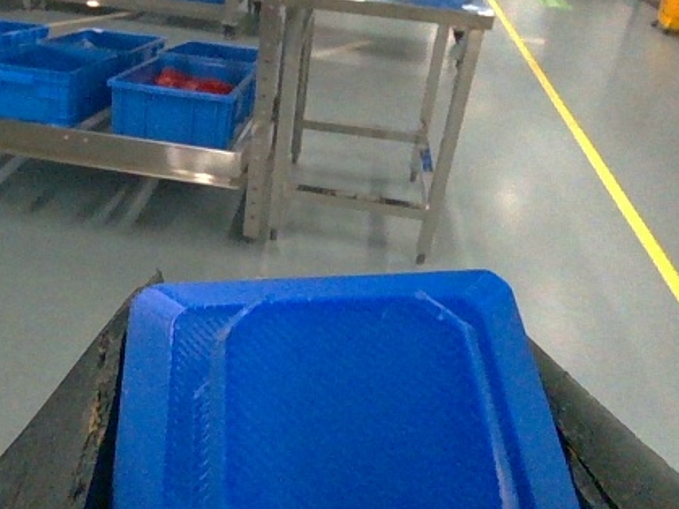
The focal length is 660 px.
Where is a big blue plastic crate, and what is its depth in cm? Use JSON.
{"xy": [350, 410], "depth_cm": 6.6}
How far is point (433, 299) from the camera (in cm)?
7.2
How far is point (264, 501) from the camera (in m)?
0.062
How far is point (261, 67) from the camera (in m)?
1.781
